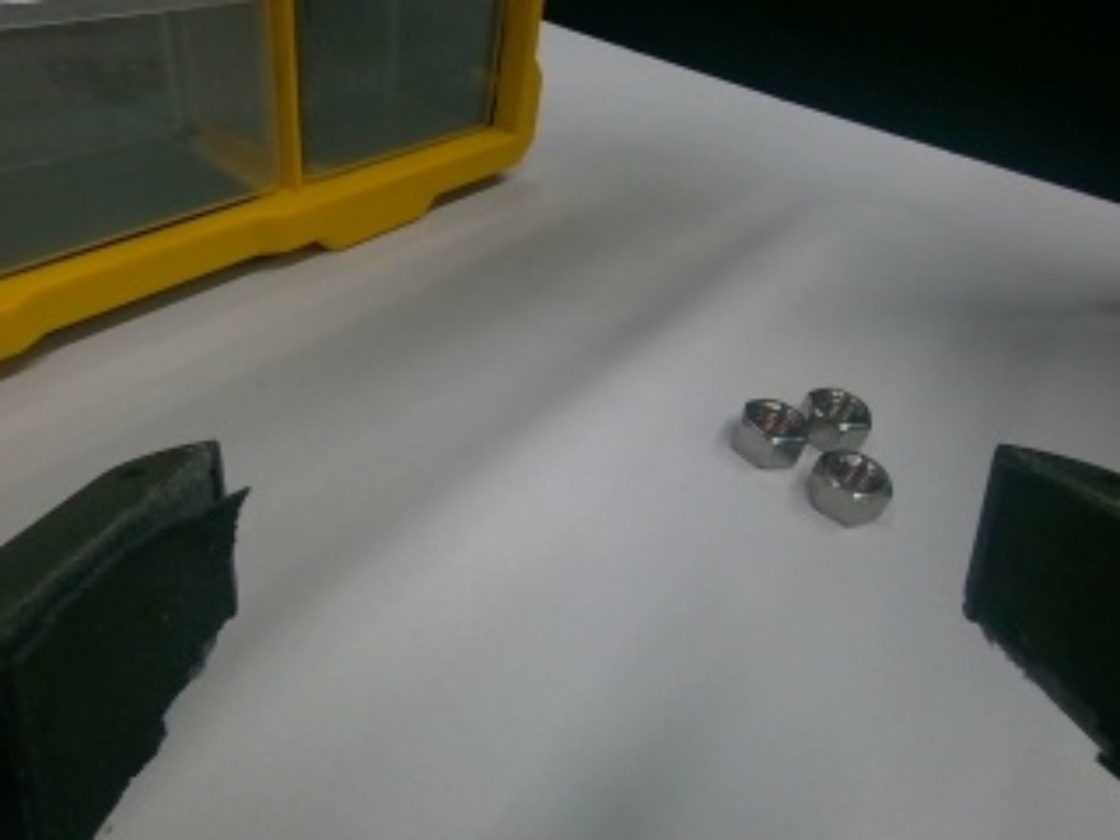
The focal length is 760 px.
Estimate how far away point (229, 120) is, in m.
0.252
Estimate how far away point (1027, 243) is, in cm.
41.8
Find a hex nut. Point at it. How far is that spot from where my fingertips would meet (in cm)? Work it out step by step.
Where the fingertips would meet: at (596, 470), depth ≈ 11.4 cm
Hex nut: at (834, 407), depth ≈ 24.9 cm
Ahead = object depth - fingertip depth = 24.9 - 11.4 = 13.5 cm
Right of the fingertips ≈ 9.0 cm
Down from the fingertips ≈ -1.2 cm
Total distance = √(ahead² + right² + down²) = √(13.5² + 9.0² + (-1.2)²) = 16.3 cm
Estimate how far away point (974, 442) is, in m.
0.271
